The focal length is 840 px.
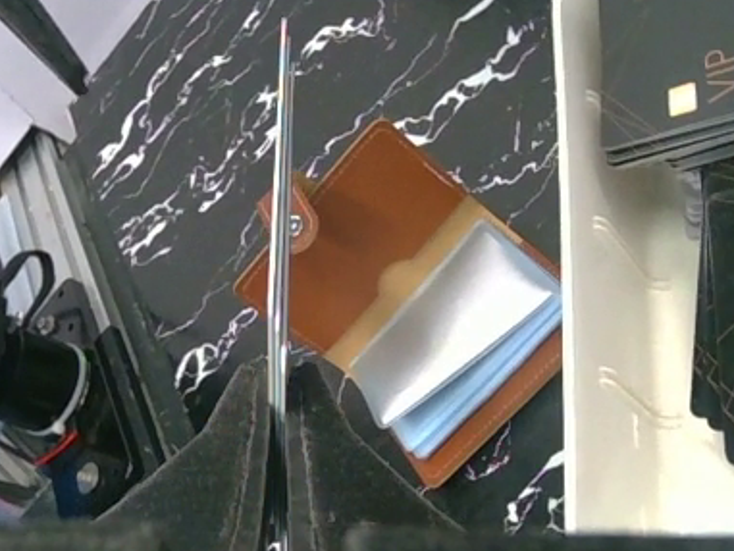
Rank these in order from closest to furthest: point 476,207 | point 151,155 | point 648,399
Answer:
point 648,399
point 476,207
point 151,155

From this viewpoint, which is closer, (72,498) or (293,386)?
(293,386)

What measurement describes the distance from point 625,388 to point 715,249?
54 mm

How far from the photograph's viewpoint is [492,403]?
35.7cm

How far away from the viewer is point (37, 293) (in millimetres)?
588

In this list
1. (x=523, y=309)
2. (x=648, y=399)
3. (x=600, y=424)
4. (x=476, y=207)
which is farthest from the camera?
(x=476, y=207)

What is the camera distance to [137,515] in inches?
3.02

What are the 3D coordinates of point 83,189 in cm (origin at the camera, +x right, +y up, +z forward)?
(-23.3, 7.1, 66.9)

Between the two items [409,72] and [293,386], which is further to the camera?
[409,72]

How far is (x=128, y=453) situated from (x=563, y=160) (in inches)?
12.92

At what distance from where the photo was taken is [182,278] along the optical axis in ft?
1.758

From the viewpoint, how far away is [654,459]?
302 millimetres

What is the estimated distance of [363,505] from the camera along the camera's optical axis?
83 mm

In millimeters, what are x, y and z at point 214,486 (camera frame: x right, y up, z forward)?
(-16, -22, 87)

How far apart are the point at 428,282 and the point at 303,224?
0.265 feet

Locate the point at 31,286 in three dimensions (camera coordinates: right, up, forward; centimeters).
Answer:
(-27.2, -0.9, 65.4)

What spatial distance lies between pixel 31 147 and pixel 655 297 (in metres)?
0.621

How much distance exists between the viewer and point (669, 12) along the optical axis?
11.70 inches

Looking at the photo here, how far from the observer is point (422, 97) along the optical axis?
0.465m

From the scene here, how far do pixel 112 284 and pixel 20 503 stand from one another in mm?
163

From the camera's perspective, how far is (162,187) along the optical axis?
0.595m

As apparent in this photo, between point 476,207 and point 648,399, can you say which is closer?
point 648,399

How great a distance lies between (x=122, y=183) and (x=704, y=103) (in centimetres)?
46.3
